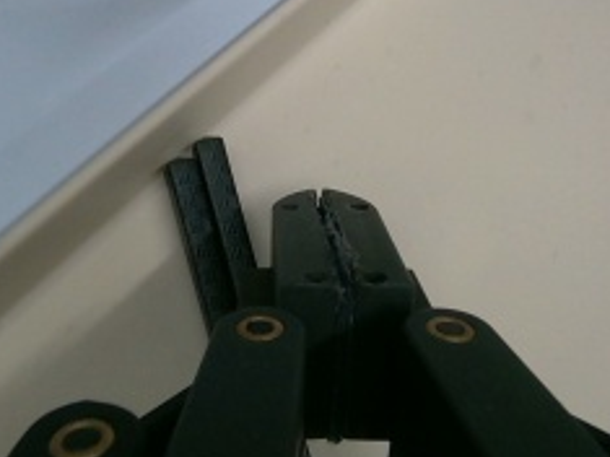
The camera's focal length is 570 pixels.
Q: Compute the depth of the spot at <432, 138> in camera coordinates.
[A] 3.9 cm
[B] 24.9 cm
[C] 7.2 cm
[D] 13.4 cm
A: D
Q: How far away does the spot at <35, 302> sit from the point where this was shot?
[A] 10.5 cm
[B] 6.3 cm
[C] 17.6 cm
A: A
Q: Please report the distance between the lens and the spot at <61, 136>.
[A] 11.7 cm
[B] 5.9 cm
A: A
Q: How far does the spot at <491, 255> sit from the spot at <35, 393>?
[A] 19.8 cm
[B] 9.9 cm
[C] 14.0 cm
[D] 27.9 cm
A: B
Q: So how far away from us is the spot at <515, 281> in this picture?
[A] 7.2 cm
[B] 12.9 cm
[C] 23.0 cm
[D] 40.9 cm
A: B
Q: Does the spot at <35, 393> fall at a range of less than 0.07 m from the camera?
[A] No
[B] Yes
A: A
